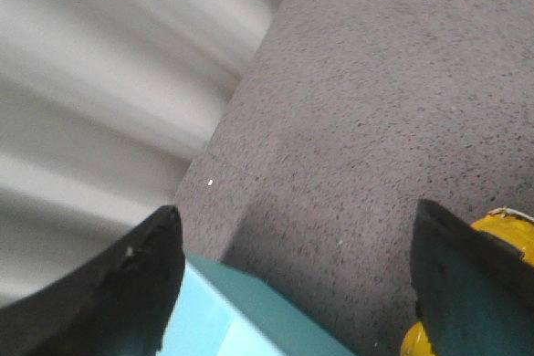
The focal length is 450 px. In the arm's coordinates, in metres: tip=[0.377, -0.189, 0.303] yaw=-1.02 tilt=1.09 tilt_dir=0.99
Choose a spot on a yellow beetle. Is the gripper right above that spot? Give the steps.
Yellow beetle: at (518, 231)
Going straight down, the gripper lands at: (505, 346)
Gap right in the image ≈ 0.025 m
Gap up in the image ≈ 0.050 m
Image right, in the arm's axes = (cos(yaw), sin(yaw)) = (cos(-1.02), sin(-1.02)) = (0.523, -0.852)
Image up, in the arm's axes = (-sin(yaw), cos(yaw)) = (0.852, 0.523)
Move = gap right * image right + gap up * image up = 0.025 * (0.523, -0.852) + 0.050 * (0.852, 0.523) = (0.056, 0.005) m
Target = tip + move = (0.377, -0.189) + (0.056, 0.005) = (0.433, -0.184) m
Length of the move = sqrt(0.056^2 + 0.005^2) = 0.056 m
Lined up (within 0.02 m)? 0.056 >= 0.02, so no
